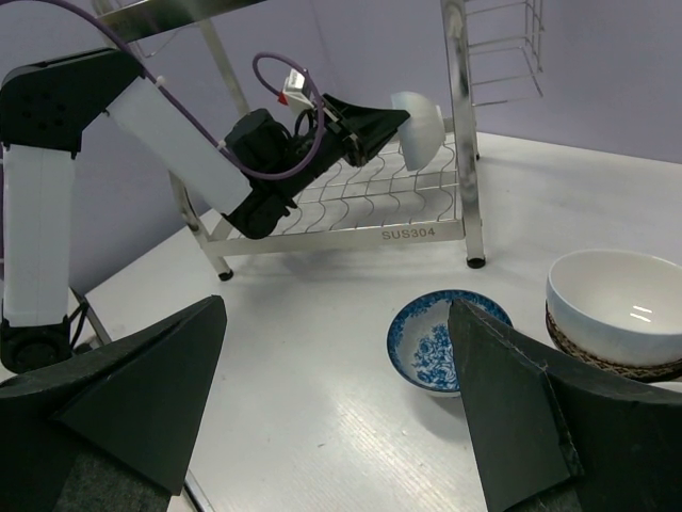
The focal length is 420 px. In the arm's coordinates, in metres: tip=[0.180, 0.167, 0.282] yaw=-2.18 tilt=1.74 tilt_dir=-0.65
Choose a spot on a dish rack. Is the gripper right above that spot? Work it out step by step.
Dish rack: at (410, 234)
Where the gripper would land: below the image
Error right in the image ≈ 0.013 m
Error up in the image ≈ 0.306 m
Image right, in the arm's axes = (cos(yaw), sin(yaw)) = (cos(-2.18), sin(-2.18)) = (-0.572, -0.820)
Image up, in the arm's axes = (-sin(yaw), cos(yaw)) = (0.820, -0.572)
Move = error right · image right + error up · image up = 0.013 · (-0.572, -0.820) + 0.306 · (0.820, -0.572) = (0.243, -0.186) m
Target = tip + move = (0.180, 0.167) + (0.243, -0.186) = (0.423, -0.019) m
Length of the move = √(0.243² + (-0.186)²) = 0.306 m
Lined up (within 0.02 m)? 0.306 ≥ 0.02, so no
